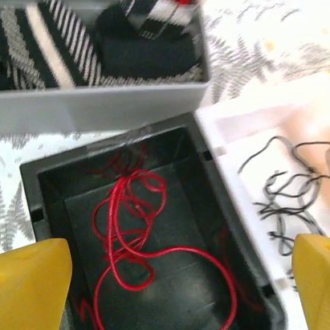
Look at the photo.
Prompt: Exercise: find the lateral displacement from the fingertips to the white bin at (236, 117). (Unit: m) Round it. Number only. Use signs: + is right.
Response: 0.04

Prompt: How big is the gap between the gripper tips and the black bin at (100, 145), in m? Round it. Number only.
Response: 0.12

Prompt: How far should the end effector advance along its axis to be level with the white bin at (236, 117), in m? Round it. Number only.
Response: 0.15

